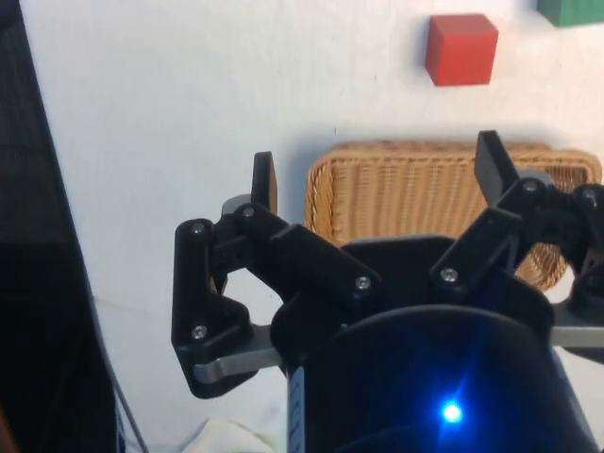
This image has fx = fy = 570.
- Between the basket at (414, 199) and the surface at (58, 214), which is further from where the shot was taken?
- The surface at (58, 214) is further away.
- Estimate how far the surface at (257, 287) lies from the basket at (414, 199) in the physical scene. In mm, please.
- About 233 mm.
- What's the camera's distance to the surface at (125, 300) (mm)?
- Depth: 747 mm.
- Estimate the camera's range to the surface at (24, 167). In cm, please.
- The surface at (24, 167) sits about 149 cm away.
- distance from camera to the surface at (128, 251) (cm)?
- I'd estimate 70 cm.
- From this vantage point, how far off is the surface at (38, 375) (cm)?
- Roughly 132 cm.
